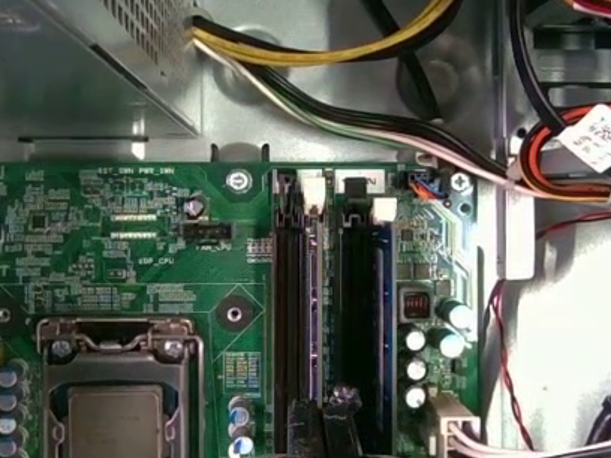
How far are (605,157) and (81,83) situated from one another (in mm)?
111

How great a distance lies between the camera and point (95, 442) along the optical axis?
0.622 feet

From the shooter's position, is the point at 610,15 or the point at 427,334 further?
the point at 427,334

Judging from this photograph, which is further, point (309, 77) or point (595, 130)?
point (309, 77)

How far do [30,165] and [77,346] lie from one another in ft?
0.20

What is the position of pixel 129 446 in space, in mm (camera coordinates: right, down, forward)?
(-56, 69, 190)

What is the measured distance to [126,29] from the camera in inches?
3.79

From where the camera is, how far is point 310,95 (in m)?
0.20

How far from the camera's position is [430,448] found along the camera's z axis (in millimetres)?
183

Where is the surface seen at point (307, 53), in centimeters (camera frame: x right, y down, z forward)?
(0.1, -5.0, 16.5)

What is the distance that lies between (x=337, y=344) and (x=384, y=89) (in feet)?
0.29

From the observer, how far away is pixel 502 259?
208mm

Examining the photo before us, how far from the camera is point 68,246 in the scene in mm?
192

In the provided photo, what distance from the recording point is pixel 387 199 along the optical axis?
17.8 cm

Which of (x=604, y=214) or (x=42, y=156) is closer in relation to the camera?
(x=42, y=156)

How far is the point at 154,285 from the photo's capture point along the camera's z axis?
0.19m

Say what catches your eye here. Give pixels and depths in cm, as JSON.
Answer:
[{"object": "processor", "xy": [113, 434], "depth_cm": 19.0}, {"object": "board", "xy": [107, 229], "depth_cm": 19.2}]

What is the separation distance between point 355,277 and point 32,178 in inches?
4.31
